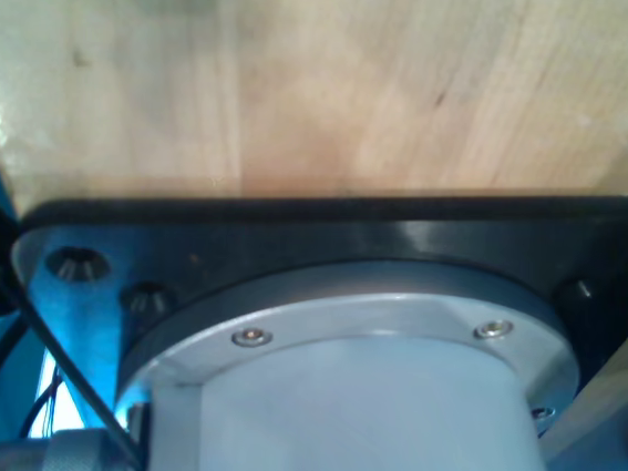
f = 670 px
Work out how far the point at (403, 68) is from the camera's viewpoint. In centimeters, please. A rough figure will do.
Approx. 11 centimeters.
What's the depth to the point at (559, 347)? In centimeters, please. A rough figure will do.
Approx. 16 centimeters.
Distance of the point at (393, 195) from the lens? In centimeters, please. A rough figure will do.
Approx. 13 centimeters.
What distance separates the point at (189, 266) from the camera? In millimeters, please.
Approx. 135 millimeters.
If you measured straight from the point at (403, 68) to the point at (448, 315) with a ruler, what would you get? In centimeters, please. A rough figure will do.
Approx. 6 centimeters.
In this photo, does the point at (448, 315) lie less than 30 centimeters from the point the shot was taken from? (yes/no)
Yes.
